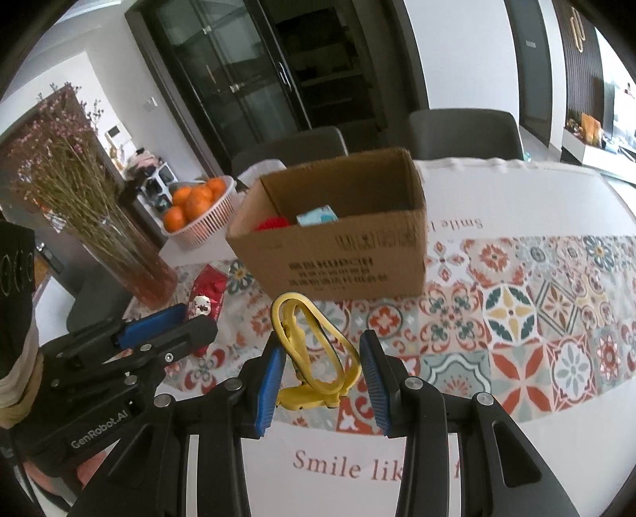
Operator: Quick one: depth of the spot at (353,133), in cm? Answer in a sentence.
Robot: The depth of the spot at (353,133) is 250.4cm.
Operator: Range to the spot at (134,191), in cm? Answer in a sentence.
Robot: The estimated depth of the spot at (134,191) from the camera is 142.3cm.
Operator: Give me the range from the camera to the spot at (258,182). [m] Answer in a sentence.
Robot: The spot at (258,182) lies at roughly 0.363m from the camera.
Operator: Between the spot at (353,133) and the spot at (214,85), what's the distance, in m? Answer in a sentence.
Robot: distance from the spot at (353,133) to the spot at (214,85) is roughly 1.783m
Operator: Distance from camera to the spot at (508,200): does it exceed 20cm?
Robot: Yes.
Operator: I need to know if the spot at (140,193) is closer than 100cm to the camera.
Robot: No.
